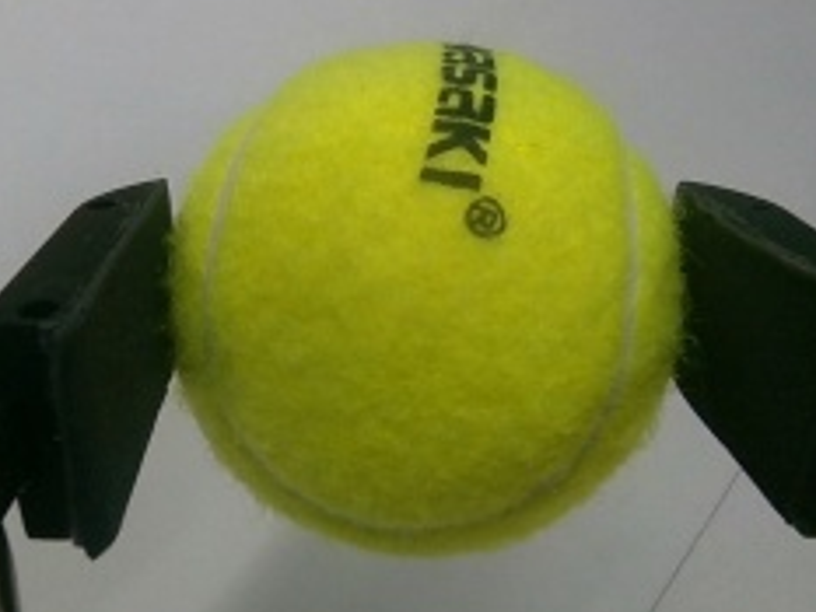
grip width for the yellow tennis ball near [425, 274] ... 6.6 centimetres
